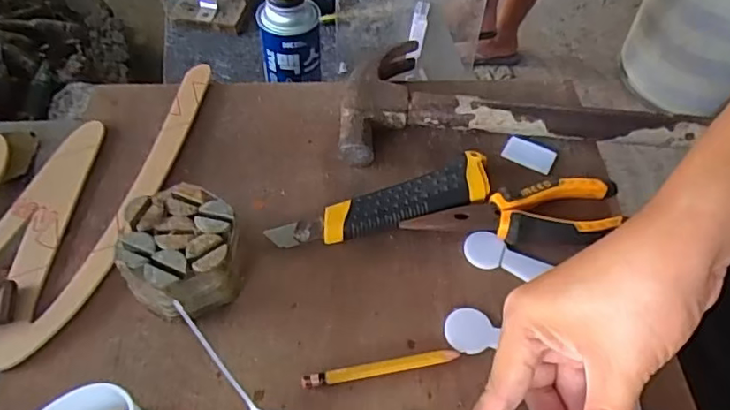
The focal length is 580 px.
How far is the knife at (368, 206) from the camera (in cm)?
41.9
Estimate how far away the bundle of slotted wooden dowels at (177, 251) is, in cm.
37.2
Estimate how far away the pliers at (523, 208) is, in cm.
41.8
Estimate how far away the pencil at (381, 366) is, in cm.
35.6
